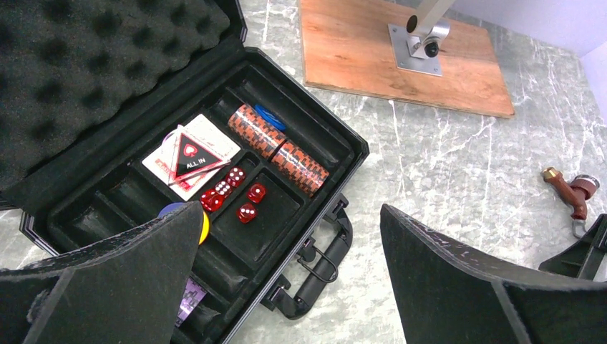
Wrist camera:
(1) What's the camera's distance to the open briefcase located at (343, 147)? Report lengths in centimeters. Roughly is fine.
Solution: approximately 42 centimeters
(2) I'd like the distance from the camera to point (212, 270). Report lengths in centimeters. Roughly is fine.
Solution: approximately 33 centimeters
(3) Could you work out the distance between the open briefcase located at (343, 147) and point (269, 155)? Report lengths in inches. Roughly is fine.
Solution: approximately 4 inches
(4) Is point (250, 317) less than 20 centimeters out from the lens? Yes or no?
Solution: no
